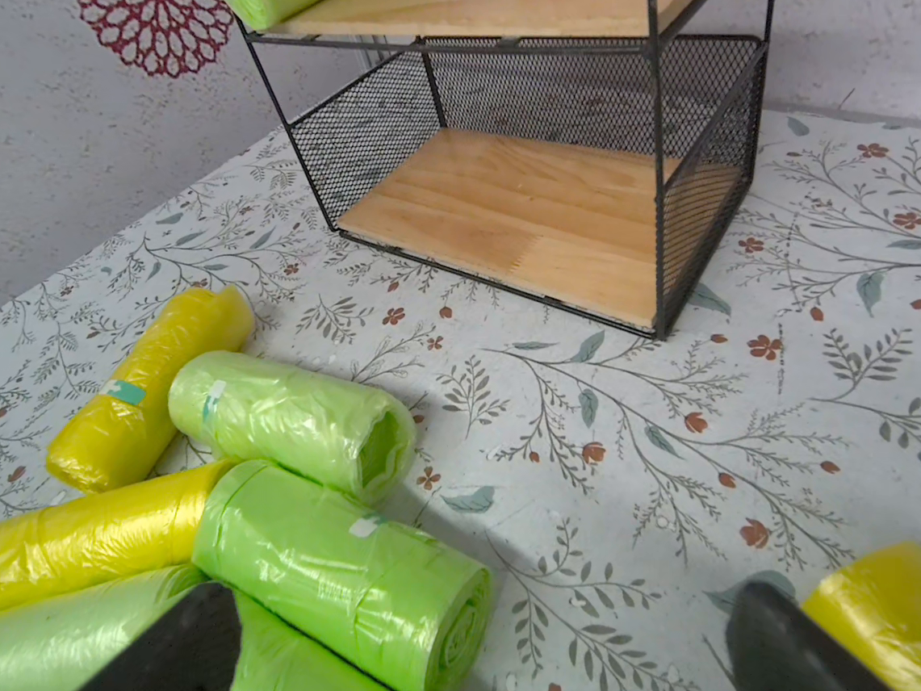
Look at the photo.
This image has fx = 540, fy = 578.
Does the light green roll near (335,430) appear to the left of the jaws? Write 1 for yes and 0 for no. 1
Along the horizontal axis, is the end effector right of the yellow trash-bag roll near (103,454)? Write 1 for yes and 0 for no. 1
